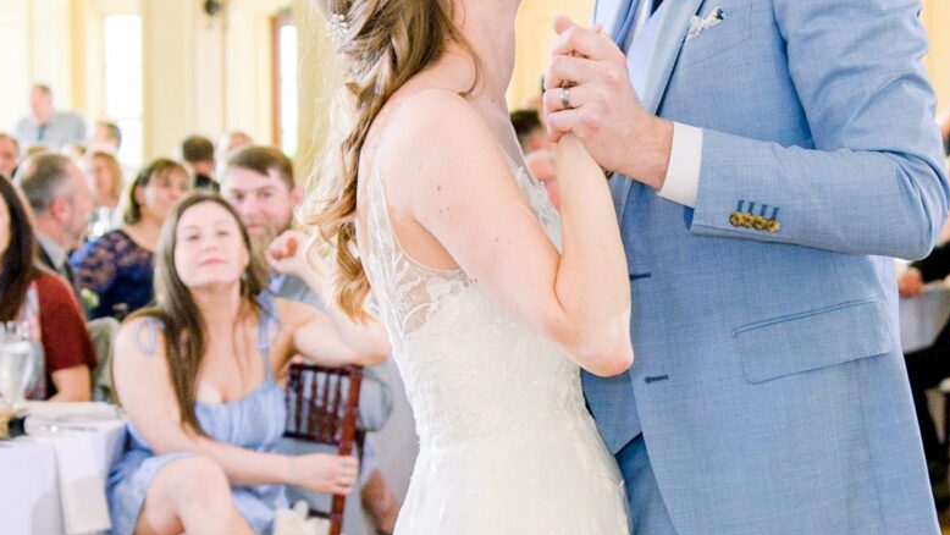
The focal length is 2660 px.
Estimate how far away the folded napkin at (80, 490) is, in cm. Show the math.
Edge pixels: (79, 432), (87, 534)
Actual size ≈ 21.3 cm
Size in the image = √((87 - 79)² + (534 - 432)²) = 102 px
Depth = focal length × actual size / size in the image = 2660 × 21.3 / 102 = 555.5 cm
